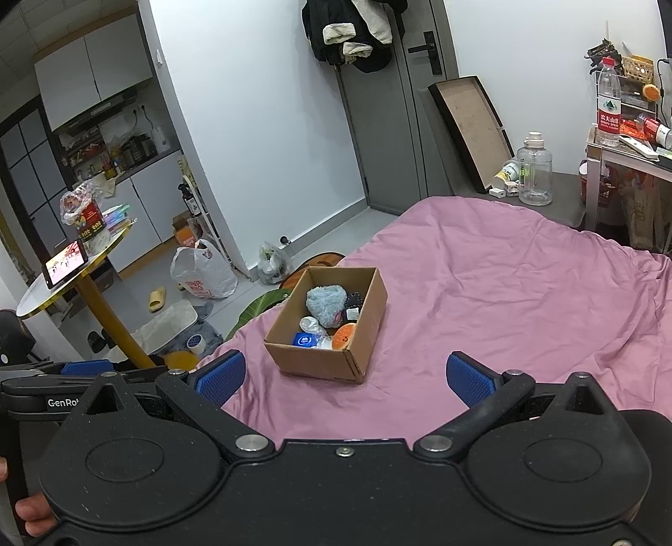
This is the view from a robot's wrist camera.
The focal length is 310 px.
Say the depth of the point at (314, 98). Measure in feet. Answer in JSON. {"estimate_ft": 5.0}
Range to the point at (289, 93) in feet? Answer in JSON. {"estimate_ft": 4.7}
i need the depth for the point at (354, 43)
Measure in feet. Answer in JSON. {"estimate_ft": 3.6}
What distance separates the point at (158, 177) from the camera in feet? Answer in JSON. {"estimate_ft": 6.9}
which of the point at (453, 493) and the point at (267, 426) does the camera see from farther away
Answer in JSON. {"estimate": "point at (267, 426)"}
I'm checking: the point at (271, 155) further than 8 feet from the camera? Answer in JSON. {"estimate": false}
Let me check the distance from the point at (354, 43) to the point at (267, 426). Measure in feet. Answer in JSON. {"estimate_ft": 4.7}
